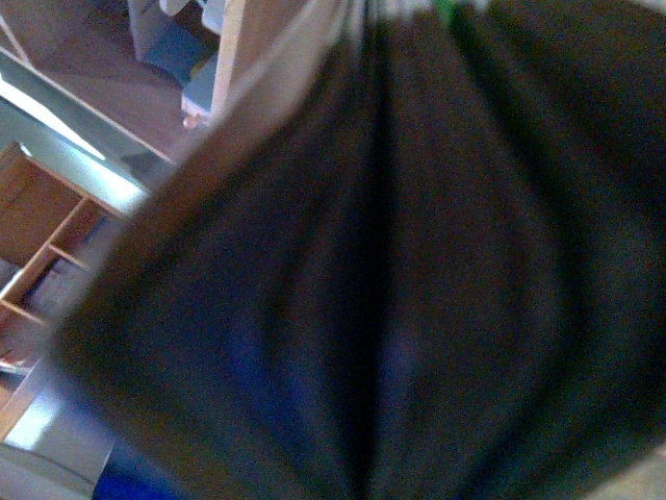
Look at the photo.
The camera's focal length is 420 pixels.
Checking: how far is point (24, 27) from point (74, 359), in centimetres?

roughly 73 centimetres

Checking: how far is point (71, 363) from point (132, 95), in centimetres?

roughly 72 centimetres

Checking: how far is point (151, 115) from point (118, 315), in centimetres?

roughly 70 centimetres

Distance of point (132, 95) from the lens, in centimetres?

Maybe 68 centimetres.

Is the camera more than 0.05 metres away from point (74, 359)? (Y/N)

Y

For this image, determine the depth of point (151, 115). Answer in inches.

Approximately 27 inches.

